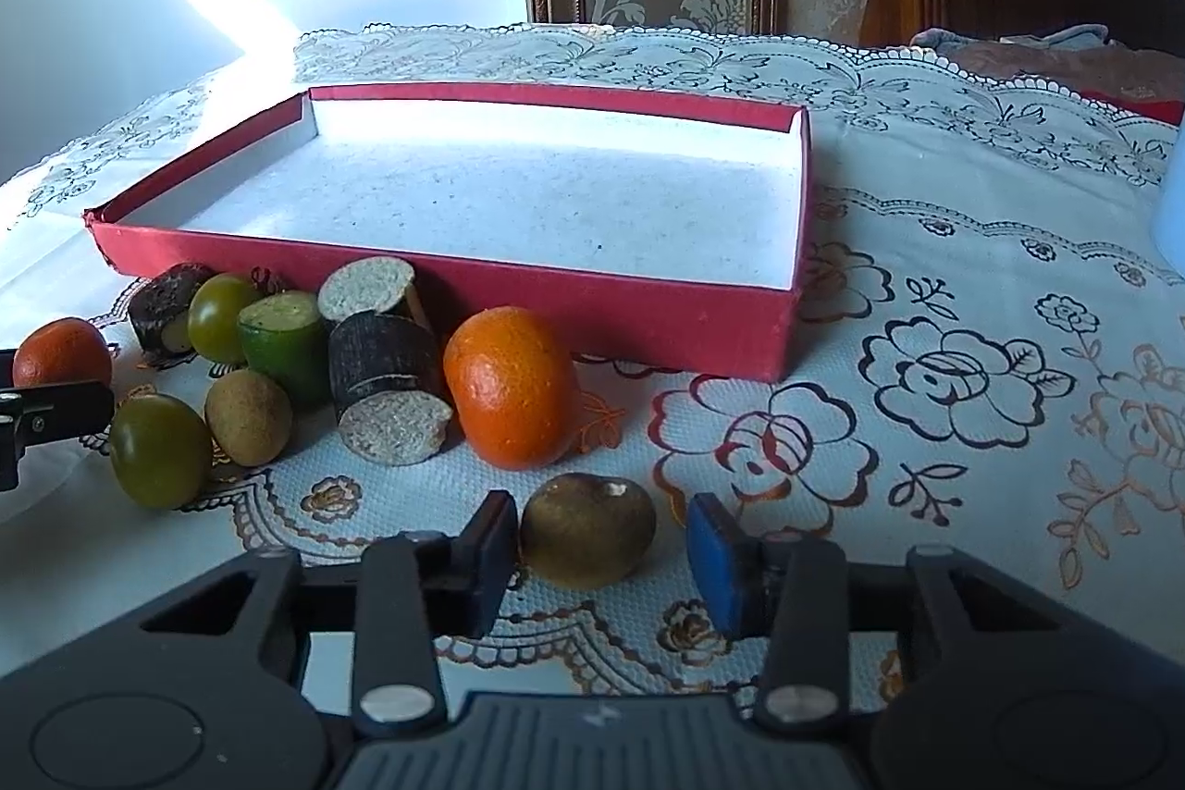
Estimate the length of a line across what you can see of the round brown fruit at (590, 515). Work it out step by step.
Real size ≈ 2.7 cm
Endpoints: (580, 590), (596, 475)
Size in the image = √((596 - 580)² + (590 - 475)²) = 116 px
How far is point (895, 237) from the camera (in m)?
0.286
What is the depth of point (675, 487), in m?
0.182
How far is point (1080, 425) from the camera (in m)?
0.185
